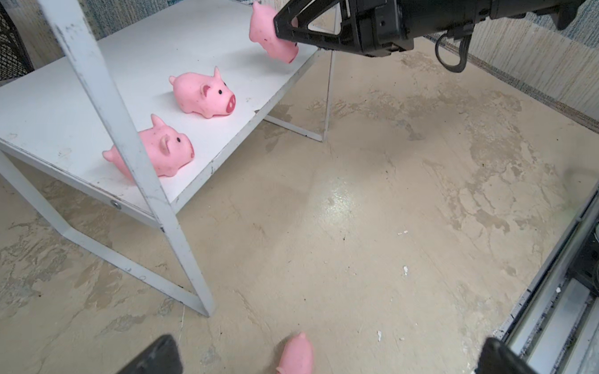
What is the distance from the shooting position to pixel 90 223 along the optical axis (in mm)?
389

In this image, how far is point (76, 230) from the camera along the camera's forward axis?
1.252 feet

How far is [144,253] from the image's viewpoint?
36.5 centimetres

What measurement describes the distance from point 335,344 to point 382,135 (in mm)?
320

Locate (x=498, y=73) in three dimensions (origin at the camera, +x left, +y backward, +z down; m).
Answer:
(-0.481, -0.668, -0.256)

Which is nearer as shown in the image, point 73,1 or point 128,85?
point 73,1

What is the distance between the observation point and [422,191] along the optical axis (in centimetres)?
42.4

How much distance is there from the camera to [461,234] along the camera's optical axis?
379mm

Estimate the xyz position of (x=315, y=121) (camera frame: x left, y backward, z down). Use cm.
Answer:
(-2.9, -51.7, -10.7)

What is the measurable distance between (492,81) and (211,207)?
2.062 ft

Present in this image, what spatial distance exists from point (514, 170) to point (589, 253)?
0.490 feet

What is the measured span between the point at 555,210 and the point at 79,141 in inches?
22.42

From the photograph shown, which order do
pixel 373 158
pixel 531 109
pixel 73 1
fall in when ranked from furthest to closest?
1. pixel 531 109
2. pixel 373 158
3. pixel 73 1

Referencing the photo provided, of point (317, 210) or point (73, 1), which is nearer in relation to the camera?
point (73, 1)

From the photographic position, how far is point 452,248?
367mm

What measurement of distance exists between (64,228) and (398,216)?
0.405 m

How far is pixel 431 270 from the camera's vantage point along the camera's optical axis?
349 millimetres

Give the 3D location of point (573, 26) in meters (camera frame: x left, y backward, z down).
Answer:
(-0.541, -0.526, -0.296)

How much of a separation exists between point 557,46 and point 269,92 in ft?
2.156

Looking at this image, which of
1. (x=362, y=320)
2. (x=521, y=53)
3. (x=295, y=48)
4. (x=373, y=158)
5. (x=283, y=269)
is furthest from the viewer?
(x=521, y=53)

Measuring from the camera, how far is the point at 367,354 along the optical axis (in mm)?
296

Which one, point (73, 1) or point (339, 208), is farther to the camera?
point (339, 208)

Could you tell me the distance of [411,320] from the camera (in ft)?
1.032
